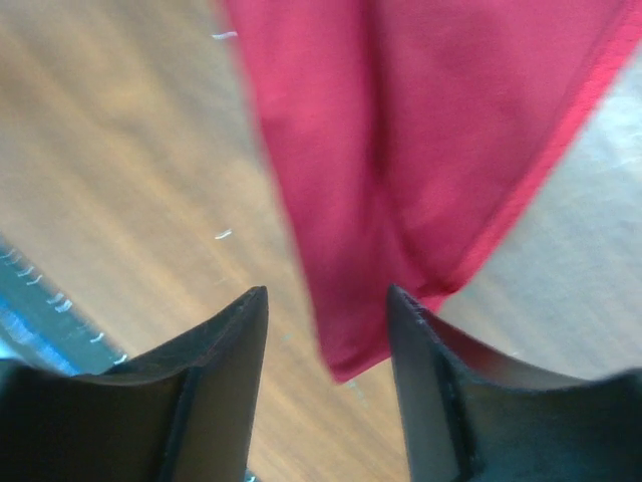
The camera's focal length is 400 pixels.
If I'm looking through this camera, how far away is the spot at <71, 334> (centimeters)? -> About 29.1 centimeters.
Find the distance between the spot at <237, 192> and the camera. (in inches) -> About 7.2 inches.
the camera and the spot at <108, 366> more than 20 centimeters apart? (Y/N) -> Y.
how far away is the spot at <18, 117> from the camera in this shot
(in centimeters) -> About 20.6 centimeters.
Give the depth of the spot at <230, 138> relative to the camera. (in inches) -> About 6.7 inches.
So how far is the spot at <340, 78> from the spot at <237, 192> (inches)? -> About 2.8 inches.
